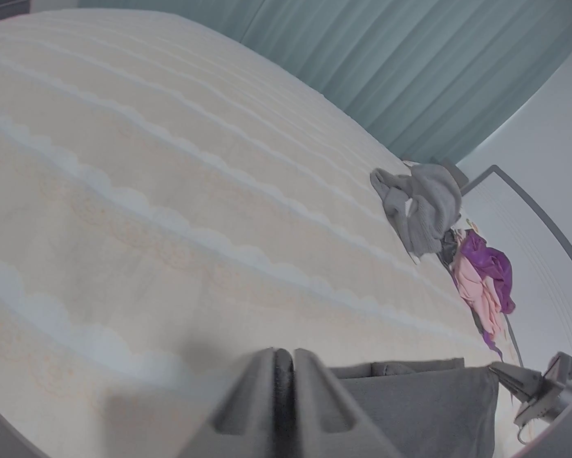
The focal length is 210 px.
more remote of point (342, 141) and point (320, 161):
point (342, 141)
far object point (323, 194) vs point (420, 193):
point (420, 193)
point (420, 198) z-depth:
32.2 centimeters
